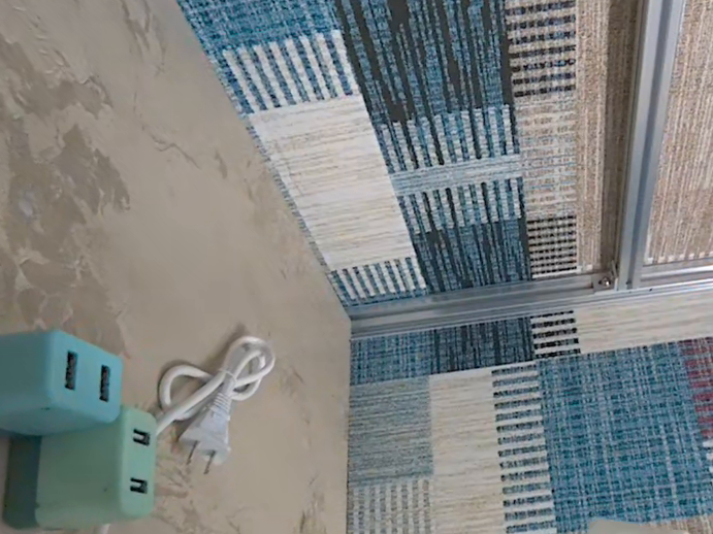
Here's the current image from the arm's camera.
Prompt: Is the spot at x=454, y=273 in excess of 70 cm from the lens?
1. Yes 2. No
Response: 1

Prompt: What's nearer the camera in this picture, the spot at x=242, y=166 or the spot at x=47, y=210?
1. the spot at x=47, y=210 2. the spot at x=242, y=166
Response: 1

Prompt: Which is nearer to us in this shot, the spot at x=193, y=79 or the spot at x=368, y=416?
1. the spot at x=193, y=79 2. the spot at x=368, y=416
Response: 1

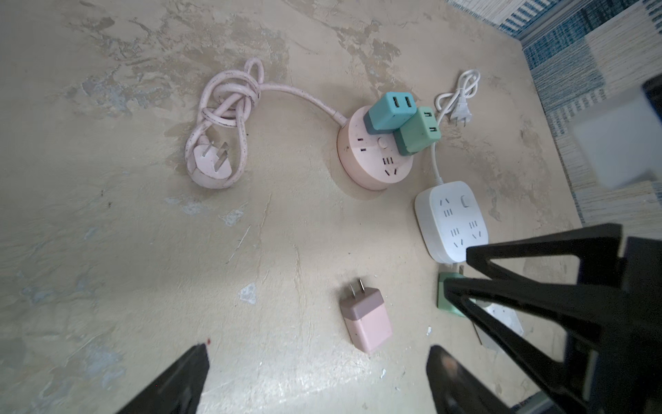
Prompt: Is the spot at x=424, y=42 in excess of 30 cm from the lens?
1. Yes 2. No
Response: 1

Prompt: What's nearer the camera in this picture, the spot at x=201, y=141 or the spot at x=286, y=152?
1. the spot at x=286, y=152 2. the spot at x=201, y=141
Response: 2

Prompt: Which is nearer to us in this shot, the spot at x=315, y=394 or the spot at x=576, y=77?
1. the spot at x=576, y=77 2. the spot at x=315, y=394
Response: 2

